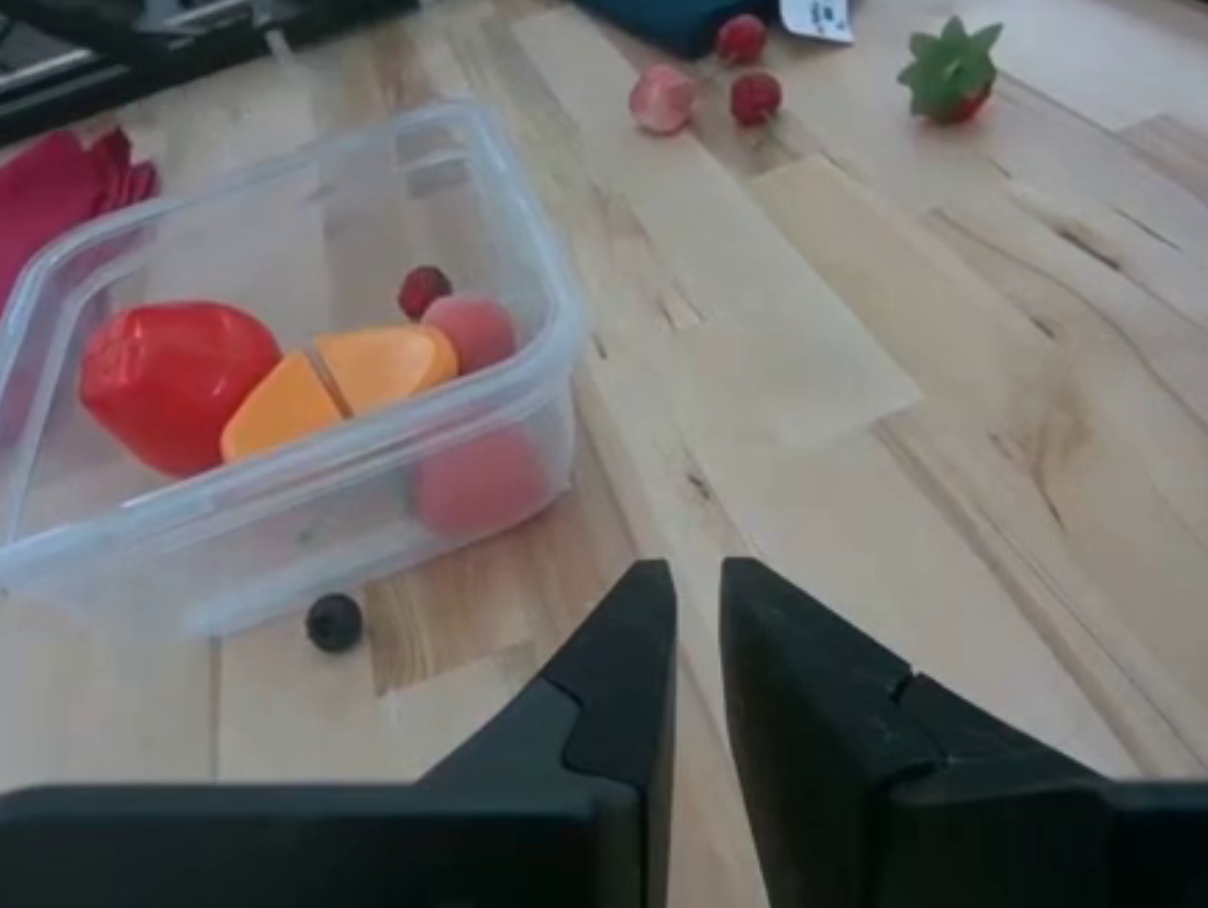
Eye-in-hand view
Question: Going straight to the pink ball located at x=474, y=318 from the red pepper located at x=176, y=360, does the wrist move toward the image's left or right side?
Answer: Right.

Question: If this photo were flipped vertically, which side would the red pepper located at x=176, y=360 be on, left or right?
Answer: Left.

